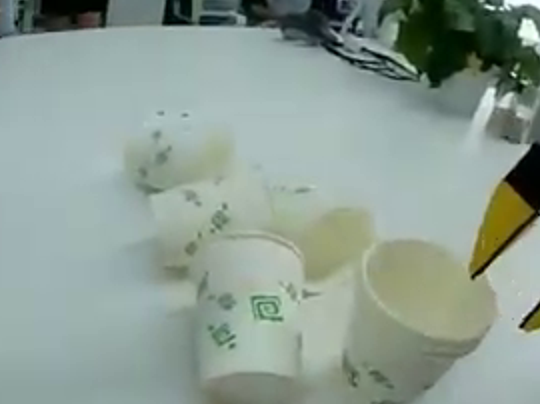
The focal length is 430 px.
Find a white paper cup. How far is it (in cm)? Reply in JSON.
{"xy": [427, 339], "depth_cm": 18.5}
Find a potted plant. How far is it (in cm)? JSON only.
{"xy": [463, 35], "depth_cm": 73.0}
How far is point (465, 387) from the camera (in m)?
0.276
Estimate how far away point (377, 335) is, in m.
0.200
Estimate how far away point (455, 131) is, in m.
0.765
